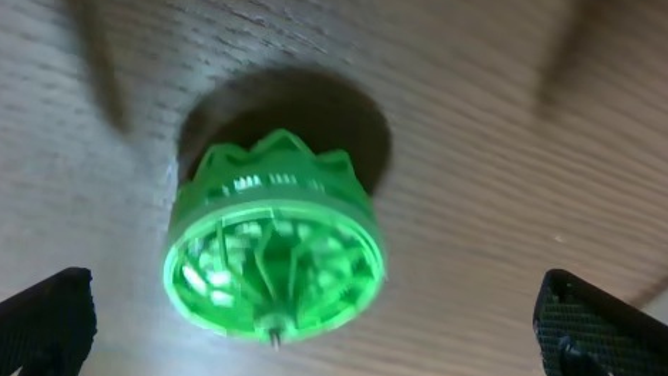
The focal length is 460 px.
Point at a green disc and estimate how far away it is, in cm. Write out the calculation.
Location: (274, 267)
Endpoints: (164, 264), (372, 214)
Size in pixels = √((372 - 164)² + (264 - 214)²) = 214 px
Actual size ≈ 4.6 cm
Distance = focal length · actual size / size in pixels = 460 · 4.6 / 214 = 9.9 cm
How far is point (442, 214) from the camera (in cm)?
13.3
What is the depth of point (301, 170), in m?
0.099
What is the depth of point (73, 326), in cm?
8.8
